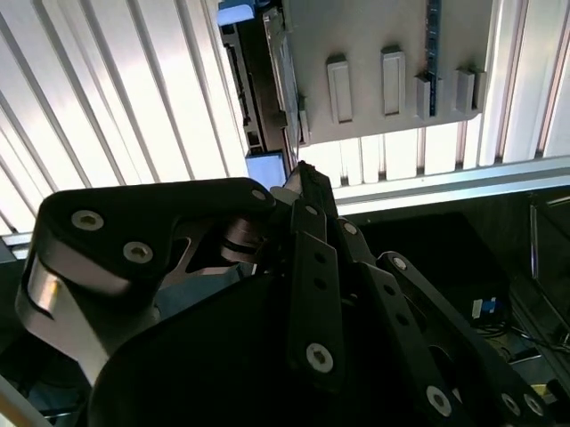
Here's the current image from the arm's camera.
Which is farther from the spot the photo was taken from, the disk near <268, 90> or point <393, 346>?
Of the disk near <268, 90> and point <393, 346>, the one farther from the camera is the disk near <268, 90>.
What's the range from the camera to point <549, 277>?
Measured from the camera, point <549, 277> is 128.5 centimeters away.
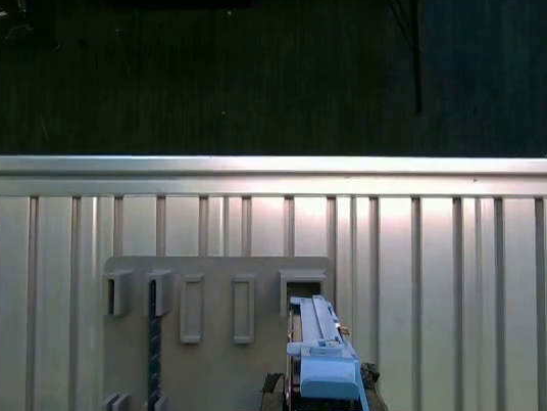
Which is farther from the spot the photo was taken from, the fixture plate near <214, 380> or the disk near <321, 365>?
Of the fixture plate near <214, 380> and the disk near <321, 365>, the one farther from the camera is the fixture plate.
What's the range from the camera to point <28, 345>?
Measured from the camera, point <28, 345> is 37.6 centimeters away.
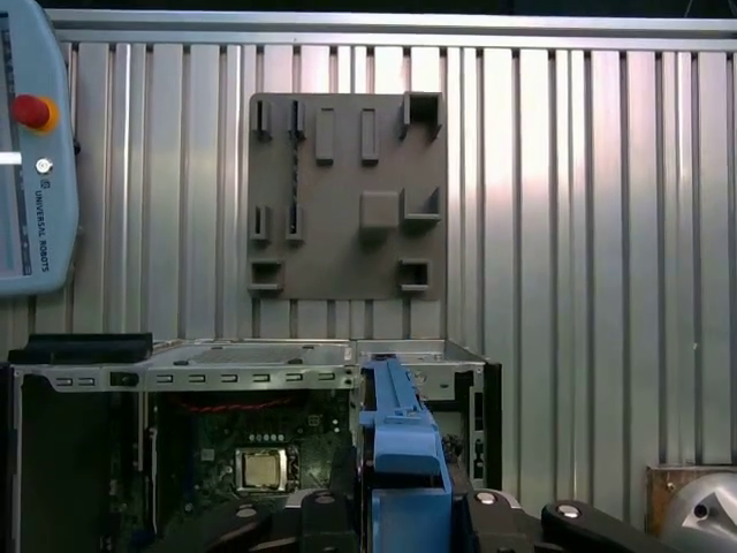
What's the range from the camera to the light-blue teach pendant near <30, 150>?
Measured from the camera, the light-blue teach pendant near <30, 150> is 44.0 centimeters away.
